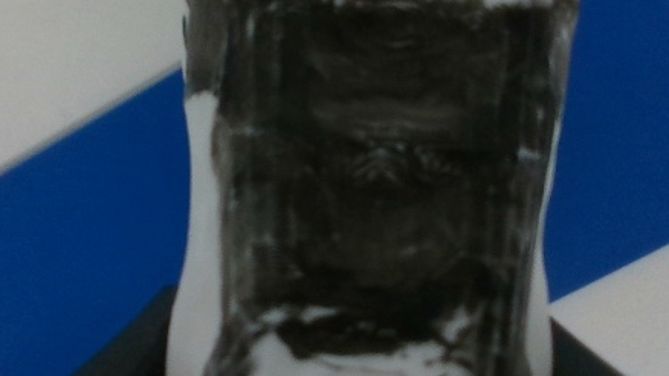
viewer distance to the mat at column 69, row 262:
17.8 centimeters
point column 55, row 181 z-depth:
17.4 centimeters
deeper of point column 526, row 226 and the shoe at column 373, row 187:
Point column 526, row 226
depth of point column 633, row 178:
17.0 centimeters
